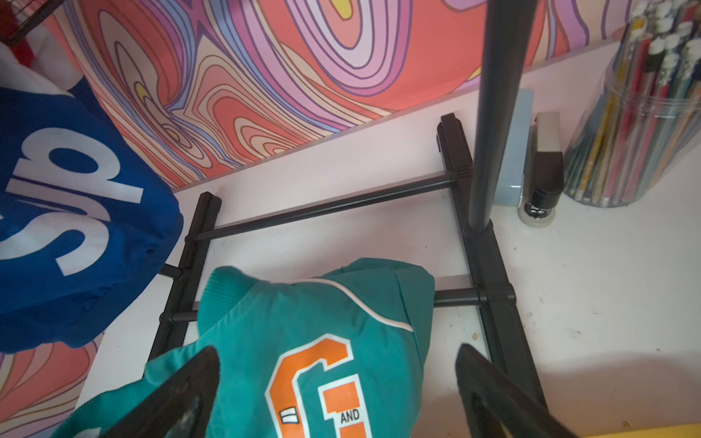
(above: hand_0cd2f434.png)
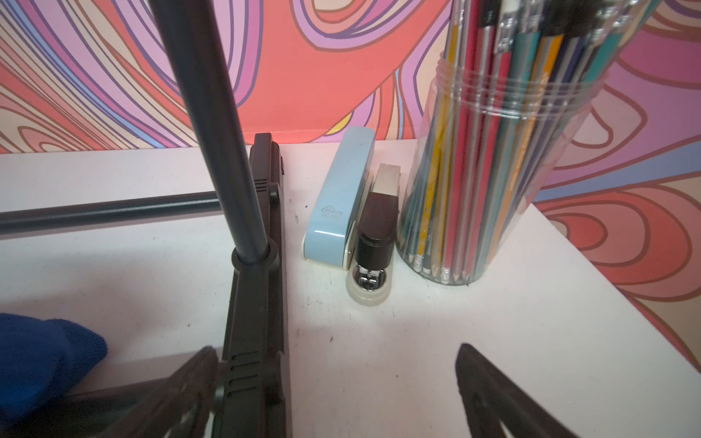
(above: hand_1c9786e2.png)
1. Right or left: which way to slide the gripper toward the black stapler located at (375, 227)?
right
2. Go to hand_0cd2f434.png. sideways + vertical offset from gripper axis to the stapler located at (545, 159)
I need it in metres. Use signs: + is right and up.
[0.250, 0.015]
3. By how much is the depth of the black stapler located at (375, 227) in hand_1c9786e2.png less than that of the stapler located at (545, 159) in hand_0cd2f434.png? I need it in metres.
0.117
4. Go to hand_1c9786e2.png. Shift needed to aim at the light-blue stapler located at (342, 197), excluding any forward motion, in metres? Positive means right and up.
[0.001, 0.008]
